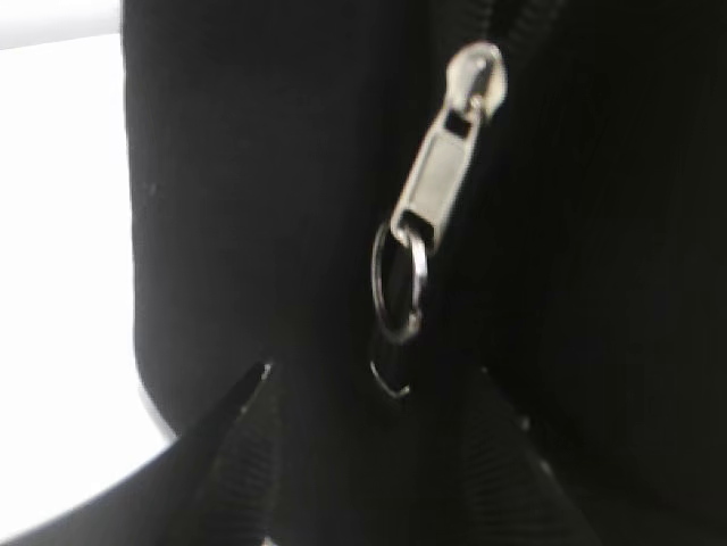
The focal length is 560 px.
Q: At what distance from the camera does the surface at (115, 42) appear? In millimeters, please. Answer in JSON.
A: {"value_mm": 326}
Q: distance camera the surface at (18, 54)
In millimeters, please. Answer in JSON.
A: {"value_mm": 306}
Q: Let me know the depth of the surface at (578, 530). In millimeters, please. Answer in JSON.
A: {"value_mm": 64}
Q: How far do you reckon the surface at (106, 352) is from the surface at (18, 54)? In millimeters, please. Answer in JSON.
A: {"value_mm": 215}
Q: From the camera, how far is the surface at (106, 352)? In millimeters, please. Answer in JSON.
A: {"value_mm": 181}
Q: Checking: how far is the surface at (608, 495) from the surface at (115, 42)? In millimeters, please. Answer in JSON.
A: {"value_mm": 344}
